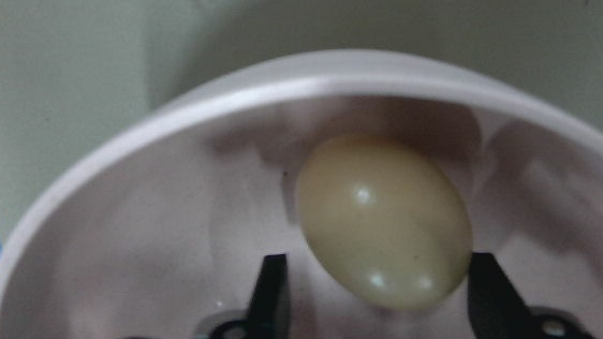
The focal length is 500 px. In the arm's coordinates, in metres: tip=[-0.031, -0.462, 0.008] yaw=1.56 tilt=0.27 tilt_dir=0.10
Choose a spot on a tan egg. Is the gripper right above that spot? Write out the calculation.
Tan egg: pixel (382, 221)
Going straight down, the gripper lands at: (371, 246)
Offset right in the picture ~ -0.001 m
Offset up in the picture ~ 0.040 m
Picture right, in the arm's axes = (cos(yaw), sin(yaw)) = (cos(1.56), sin(1.56)) = (0.011, 1.000)
Picture up, in the arm's axes = (-sin(yaw), cos(yaw)) = (-1.000, 0.011)
Move = offset right * picture right + offset up * picture up = -0.001 * (0.011, 1.000) + 0.040 * (-1.000, 0.011) = (-0.040, -0.001) m
New position = tip + move = (-0.031, -0.462) + (-0.040, -0.001) = (-0.071, -0.463) m
Distance to move = sqrt((-0.040)**2 + (-0.001)**2) = 0.040 m
Lined up (within 0.02 m)? 0.040 >= 0.02, so no
